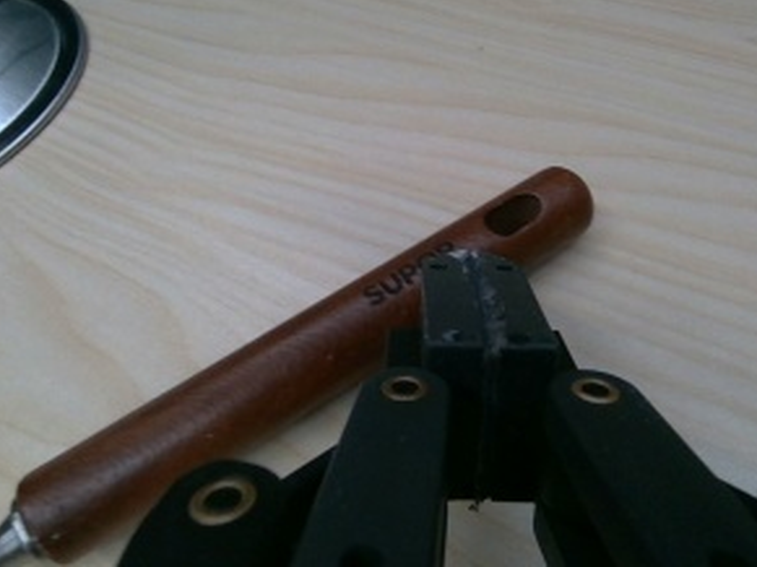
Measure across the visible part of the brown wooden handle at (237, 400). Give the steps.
Real size ≈ 12.6 cm
Edges: (30, 529), (585, 185)
Size in the image = √((585 - 30)² + (529 - 185)²) = 653 px
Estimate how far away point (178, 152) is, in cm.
16.6
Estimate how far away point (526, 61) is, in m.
0.18
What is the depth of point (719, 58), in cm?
17.8
